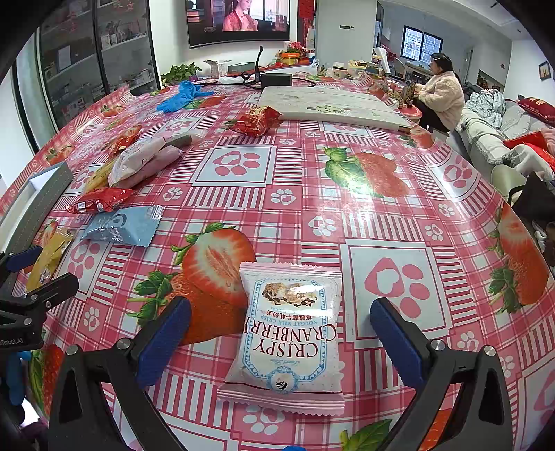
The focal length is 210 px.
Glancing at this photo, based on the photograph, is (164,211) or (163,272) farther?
(164,211)

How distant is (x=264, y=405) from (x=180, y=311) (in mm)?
59

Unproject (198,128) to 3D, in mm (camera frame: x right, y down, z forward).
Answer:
(-112, -150, 254)

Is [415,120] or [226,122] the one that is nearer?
[226,122]

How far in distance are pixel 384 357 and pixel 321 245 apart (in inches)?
3.09

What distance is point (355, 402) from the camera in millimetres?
76

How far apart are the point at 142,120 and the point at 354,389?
484 mm

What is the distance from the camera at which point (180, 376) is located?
0.274 ft

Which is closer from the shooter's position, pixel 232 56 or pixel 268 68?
pixel 232 56

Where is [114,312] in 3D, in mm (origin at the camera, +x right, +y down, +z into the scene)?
(-106, 49, 101)

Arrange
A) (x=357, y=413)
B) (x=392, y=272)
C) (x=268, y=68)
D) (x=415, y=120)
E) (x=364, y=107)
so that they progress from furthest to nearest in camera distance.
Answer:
(x=268, y=68) > (x=415, y=120) > (x=364, y=107) > (x=392, y=272) > (x=357, y=413)

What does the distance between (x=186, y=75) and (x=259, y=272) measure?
2153mm

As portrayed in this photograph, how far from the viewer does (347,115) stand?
25.3cm

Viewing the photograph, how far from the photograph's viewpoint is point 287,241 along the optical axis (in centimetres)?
13.7

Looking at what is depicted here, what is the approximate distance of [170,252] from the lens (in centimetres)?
13.1

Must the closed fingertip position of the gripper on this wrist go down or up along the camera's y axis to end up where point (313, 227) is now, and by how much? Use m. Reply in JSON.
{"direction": "up", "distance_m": 0.043}

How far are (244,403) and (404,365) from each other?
0.07 m

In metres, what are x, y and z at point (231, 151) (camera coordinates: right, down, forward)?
(-0.050, -0.088, 0.204)

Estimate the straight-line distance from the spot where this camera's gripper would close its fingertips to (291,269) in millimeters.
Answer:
25

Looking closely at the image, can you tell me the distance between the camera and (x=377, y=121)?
0.825 ft

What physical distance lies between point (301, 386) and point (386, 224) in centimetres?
12.3

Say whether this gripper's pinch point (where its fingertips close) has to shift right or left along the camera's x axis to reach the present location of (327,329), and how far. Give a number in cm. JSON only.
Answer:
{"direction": "right", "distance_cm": 2.0}

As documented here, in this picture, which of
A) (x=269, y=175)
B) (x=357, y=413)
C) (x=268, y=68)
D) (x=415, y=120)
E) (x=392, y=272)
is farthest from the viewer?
(x=268, y=68)

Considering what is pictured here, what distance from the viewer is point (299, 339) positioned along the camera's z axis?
8.4 centimetres

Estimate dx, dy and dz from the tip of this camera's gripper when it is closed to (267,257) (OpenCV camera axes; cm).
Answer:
(-0.8, -2.4, 0.0)

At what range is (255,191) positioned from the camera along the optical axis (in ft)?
0.54

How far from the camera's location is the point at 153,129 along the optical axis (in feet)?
0.89
